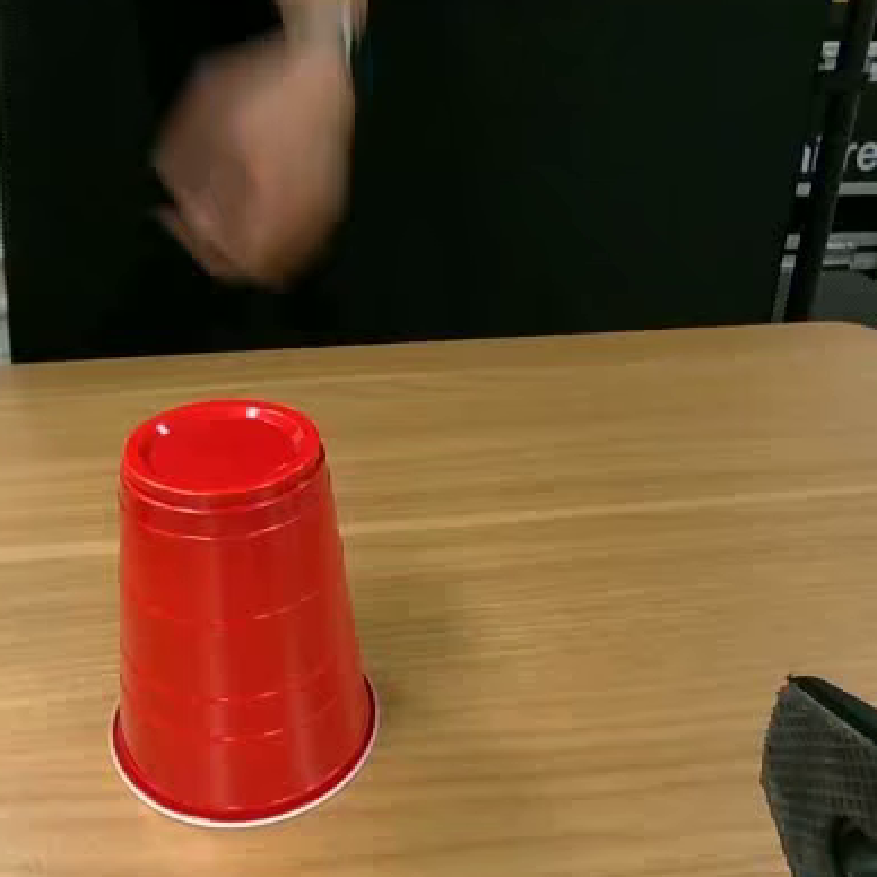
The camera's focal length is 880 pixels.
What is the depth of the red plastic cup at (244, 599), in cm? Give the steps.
Real span: about 13.7 cm
Edges: (244, 401), (244, 826)
Apparent span = 826 - 401 = 425 px
Distance from the camera = focal length * real span / apparent span = 880 * 13.7 / 425 = 28.4 cm
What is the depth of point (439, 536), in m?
0.423
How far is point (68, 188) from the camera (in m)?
0.610
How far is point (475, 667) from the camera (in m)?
0.342
